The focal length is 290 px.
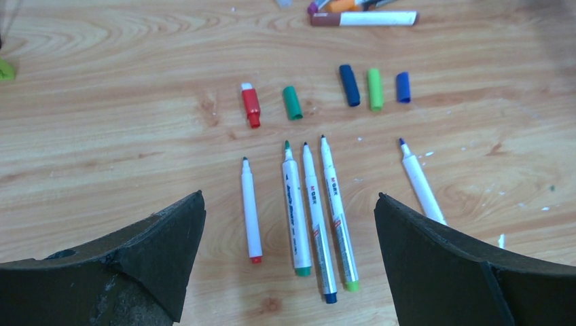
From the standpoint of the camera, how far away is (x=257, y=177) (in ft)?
0.818

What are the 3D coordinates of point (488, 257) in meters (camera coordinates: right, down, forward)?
(0.050, 0.023, 0.075)

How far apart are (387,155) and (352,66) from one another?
99 millimetres

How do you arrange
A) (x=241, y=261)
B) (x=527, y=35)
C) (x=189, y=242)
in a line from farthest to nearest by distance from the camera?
(x=527, y=35)
(x=241, y=261)
(x=189, y=242)

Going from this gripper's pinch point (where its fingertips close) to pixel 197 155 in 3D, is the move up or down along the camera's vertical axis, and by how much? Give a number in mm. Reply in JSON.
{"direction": "up", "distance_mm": 26}

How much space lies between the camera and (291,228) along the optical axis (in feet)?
0.769

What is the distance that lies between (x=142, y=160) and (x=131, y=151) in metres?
0.012

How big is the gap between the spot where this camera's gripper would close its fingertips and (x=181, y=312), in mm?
69

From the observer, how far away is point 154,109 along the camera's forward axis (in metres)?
0.254

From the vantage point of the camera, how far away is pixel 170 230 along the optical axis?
0.106m

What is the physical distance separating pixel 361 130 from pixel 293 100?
0.070 m

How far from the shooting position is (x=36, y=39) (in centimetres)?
25.7

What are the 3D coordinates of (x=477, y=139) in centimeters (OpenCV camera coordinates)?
(18.6, -2.7, 29.5)

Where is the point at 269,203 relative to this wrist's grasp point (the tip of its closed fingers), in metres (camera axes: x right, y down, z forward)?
(-0.019, 0.014, 0.095)

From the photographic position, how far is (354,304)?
0.757 feet

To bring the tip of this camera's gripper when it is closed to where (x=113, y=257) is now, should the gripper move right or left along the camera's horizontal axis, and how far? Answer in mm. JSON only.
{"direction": "left", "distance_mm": 44}

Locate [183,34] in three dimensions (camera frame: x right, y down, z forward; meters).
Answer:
(-0.105, -0.127, 0.281)

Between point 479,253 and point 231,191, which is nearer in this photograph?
point 479,253

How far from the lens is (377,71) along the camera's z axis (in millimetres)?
288

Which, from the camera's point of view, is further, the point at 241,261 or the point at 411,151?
the point at 411,151

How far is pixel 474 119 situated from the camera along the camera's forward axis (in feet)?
0.990

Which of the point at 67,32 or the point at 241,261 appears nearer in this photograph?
the point at 241,261

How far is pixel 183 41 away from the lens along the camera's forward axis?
27.8 centimetres

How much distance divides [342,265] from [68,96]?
269 mm

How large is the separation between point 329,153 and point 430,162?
101 mm

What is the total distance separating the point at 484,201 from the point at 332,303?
0.574 feet

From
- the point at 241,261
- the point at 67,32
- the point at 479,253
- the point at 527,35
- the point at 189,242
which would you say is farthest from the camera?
the point at 527,35
